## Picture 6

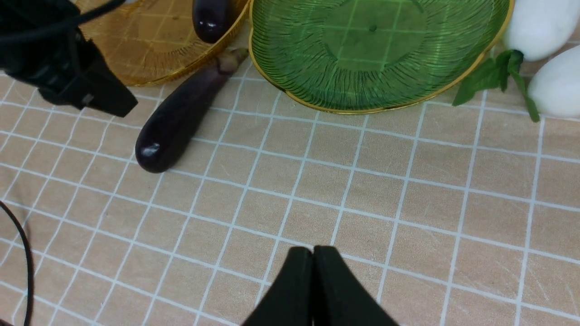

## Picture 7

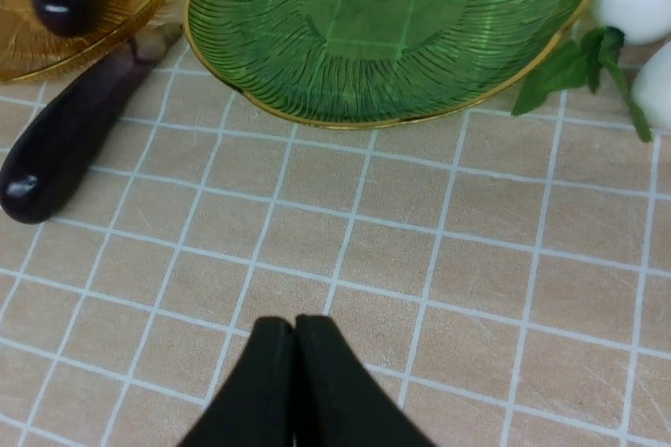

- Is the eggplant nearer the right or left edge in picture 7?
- left
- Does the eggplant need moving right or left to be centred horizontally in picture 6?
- right
